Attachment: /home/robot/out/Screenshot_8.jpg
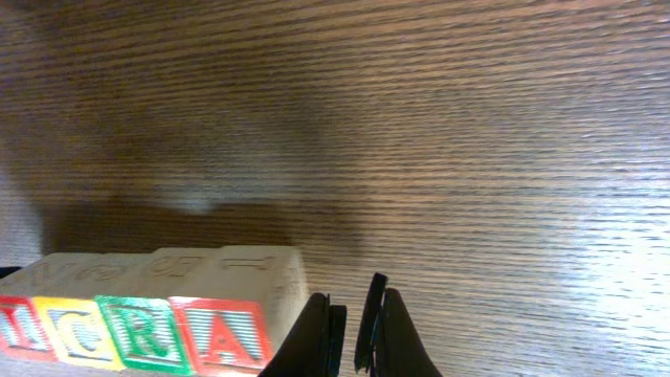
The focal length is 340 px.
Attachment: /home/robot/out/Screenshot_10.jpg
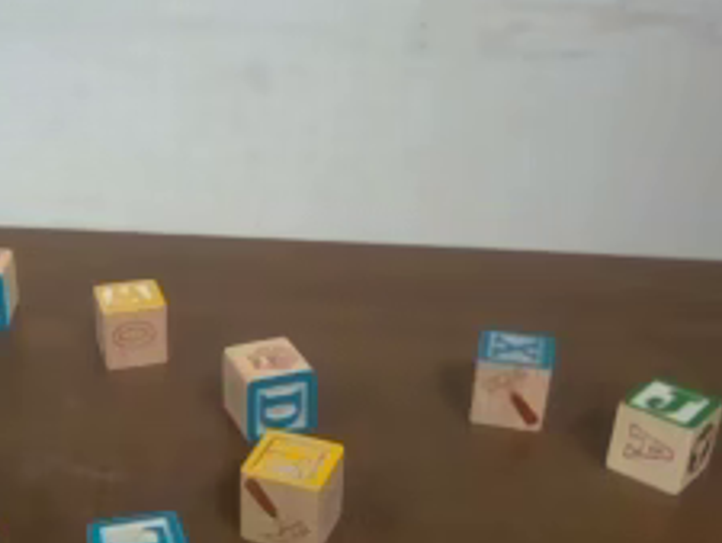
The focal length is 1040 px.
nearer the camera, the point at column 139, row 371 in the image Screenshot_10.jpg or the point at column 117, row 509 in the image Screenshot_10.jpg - the point at column 117, row 509 in the image Screenshot_10.jpg
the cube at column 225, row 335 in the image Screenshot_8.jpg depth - 10.0 centimeters
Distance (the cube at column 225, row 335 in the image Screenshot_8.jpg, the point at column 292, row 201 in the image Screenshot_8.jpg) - 4.5 centimeters
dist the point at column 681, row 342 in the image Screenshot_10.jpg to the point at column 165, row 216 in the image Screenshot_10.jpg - 30.6 centimeters
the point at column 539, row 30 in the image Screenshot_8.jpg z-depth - 8.1 centimeters
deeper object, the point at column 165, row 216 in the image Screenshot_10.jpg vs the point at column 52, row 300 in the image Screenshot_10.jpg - the point at column 165, row 216 in the image Screenshot_10.jpg
